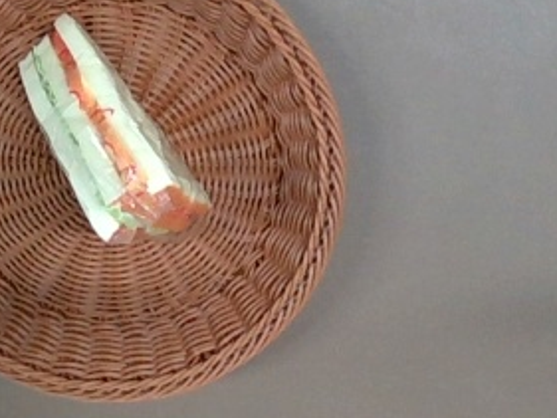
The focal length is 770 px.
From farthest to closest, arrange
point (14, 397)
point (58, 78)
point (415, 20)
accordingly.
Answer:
1. point (14, 397)
2. point (415, 20)
3. point (58, 78)

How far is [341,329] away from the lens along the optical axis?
55.6 centimetres

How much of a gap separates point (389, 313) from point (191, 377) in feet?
0.498

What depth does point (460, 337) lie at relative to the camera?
564 mm

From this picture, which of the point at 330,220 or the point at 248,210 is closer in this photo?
the point at 330,220

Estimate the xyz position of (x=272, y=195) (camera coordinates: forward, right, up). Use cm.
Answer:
(51.7, -0.5, 0.9)

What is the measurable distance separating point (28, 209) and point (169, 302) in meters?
0.114

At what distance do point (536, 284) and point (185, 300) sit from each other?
0.249m

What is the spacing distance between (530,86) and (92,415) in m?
0.385

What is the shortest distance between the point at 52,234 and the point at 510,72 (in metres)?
0.327

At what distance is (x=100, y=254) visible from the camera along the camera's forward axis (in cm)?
51.7

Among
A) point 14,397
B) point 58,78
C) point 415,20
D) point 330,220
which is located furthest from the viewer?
point 14,397

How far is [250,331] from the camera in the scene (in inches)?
19.40

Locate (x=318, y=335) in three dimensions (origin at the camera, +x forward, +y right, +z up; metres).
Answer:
(0.555, 0.027, -0.091)

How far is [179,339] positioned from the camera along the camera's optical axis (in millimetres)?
516

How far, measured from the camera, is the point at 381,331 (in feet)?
1.832

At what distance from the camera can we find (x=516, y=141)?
537 mm

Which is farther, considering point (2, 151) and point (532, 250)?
point (532, 250)

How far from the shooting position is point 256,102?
1.654 feet

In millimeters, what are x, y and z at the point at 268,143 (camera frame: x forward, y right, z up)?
(509, -7, 43)

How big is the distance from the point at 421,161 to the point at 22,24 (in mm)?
280

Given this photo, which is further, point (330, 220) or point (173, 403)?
point (173, 403)

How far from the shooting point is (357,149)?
529 mm
